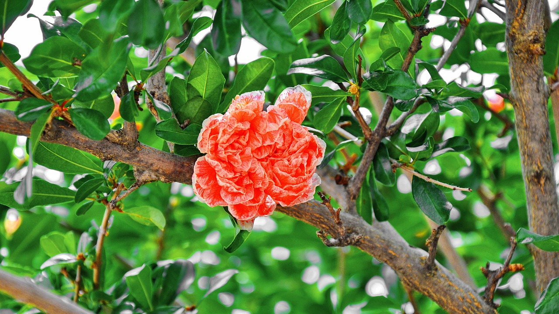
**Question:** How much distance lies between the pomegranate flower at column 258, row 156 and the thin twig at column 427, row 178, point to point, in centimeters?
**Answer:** 11.1 centimeters

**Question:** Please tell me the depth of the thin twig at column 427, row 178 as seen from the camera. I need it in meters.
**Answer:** 0.405 meters

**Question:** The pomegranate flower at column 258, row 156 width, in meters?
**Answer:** 0.066 meters

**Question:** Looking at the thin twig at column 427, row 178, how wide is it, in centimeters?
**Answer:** 0.3 centimeters

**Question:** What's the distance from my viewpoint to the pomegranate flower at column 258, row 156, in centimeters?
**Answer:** 35.9 centimeters

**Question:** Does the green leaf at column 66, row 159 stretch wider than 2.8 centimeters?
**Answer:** No

